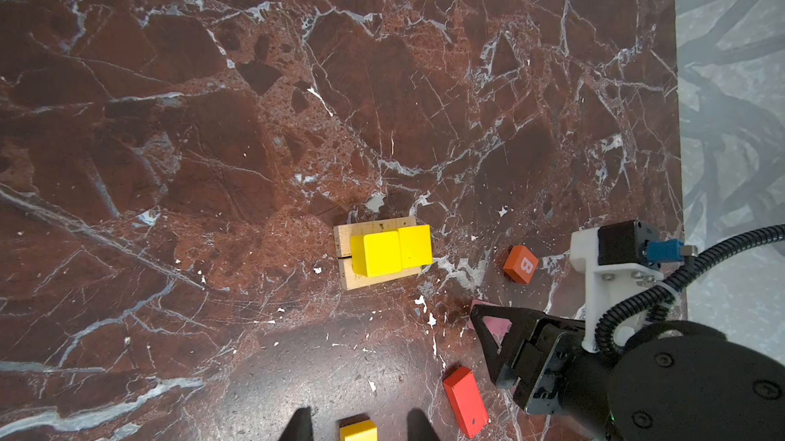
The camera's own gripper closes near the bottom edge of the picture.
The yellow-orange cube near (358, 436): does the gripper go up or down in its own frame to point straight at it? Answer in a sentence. In the tool frame, pointing straight at the yellow-orange cube near (358, 436) requires the gripper to move down.
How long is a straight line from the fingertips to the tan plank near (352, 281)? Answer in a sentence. The distance from the fingertips to the tan plank near (352, 281) is 15.7 cm.
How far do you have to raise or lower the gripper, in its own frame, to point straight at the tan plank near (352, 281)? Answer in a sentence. The gripper's vertical error to the tan plank near (352, 281), expressed in its own frame, is 3.8 cm down.
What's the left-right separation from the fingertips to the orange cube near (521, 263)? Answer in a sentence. Measured left/right from the fingertips, the orange cube near (521, 263) sits 17.7 cm right.
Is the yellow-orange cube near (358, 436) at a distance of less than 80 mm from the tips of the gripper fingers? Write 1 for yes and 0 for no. 0
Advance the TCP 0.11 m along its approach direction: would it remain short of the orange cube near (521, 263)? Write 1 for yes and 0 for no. 1
